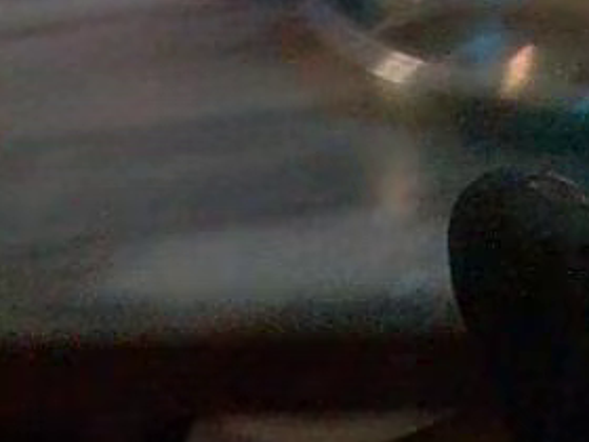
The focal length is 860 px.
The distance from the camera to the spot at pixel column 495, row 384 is 4in.
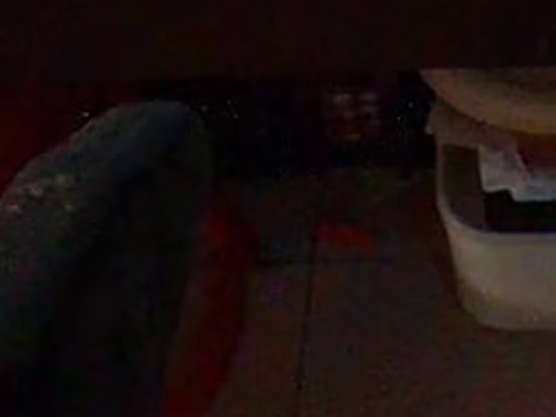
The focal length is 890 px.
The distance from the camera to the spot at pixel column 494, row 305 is 34in.
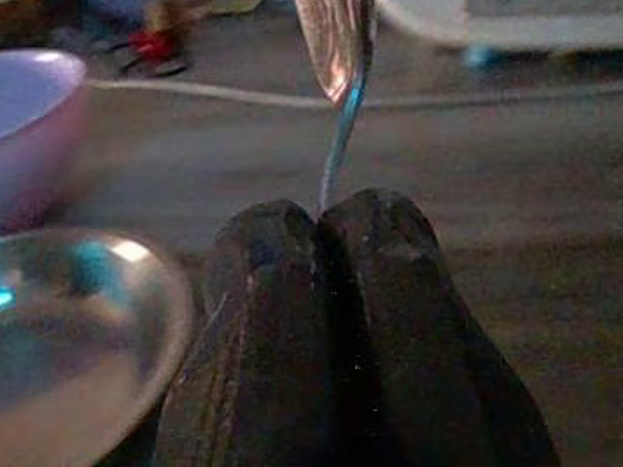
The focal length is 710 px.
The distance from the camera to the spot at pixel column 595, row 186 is 12in.
